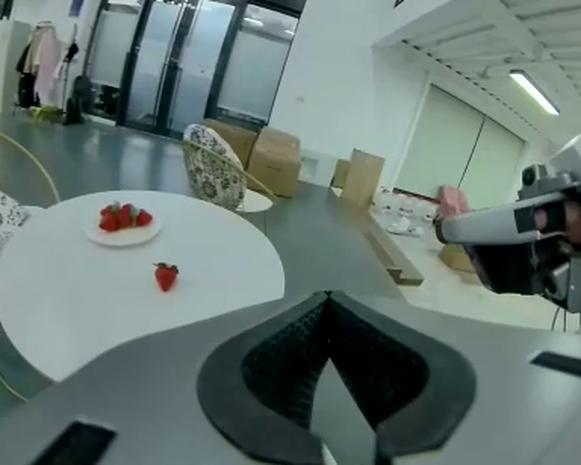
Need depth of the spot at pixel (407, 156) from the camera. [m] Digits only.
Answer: 3.60
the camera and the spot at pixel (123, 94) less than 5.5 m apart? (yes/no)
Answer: Yes.
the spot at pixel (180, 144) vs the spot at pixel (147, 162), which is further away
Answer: spot at pixel (180, 144)
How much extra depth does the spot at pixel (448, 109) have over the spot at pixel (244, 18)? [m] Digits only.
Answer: 0.58
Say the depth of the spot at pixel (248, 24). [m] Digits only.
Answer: 2.65
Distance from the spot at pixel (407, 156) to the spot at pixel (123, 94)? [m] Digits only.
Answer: 5.04
